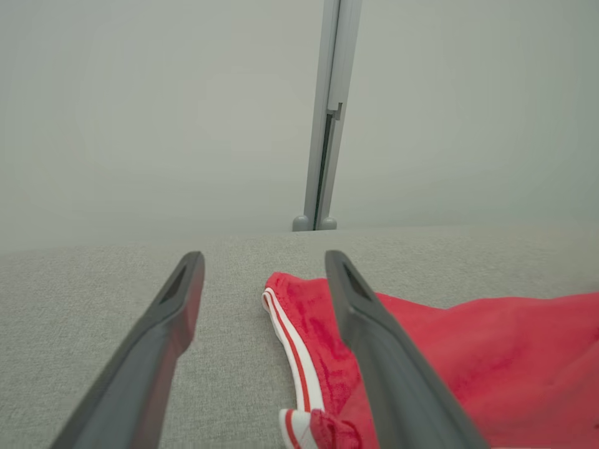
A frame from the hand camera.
How far from the camera would you say the spot at (x=97, y=39) is? (in cm) Answer: Roughly 51.9cm
For this image, determine the depth of the spot at (x=196, y=178). (in cm) Answer: Roughly 67.5cm
Does the camera see the spot at (x=388, y=410) from a shorter distance than the spot at (x=75, y=154)? (yes/no) Answer: Yes
Can you tell how far the spot at (x=131, y=116) is from the camera? (in cm) Answer: Roughly 58.7cm
